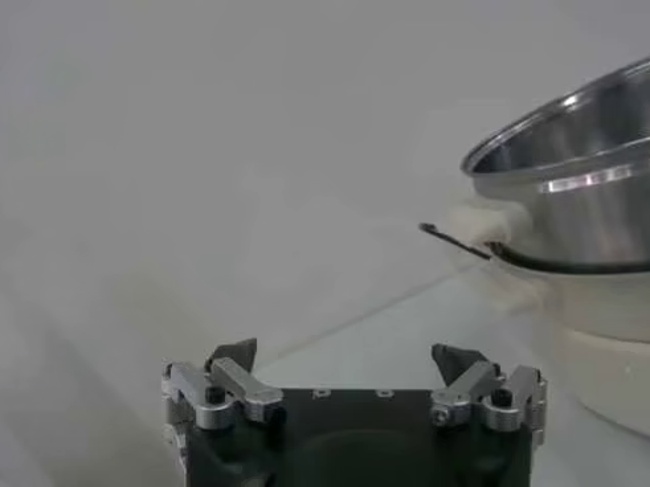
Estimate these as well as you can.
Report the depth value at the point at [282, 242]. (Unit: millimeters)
672 millimeters
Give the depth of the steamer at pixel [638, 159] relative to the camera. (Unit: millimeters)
233 millimeters
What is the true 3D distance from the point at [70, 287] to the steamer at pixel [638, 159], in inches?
28 inches
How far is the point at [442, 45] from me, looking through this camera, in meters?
0.63 meters
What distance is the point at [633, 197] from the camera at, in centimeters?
24 centimeters
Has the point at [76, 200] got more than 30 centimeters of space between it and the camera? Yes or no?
yes
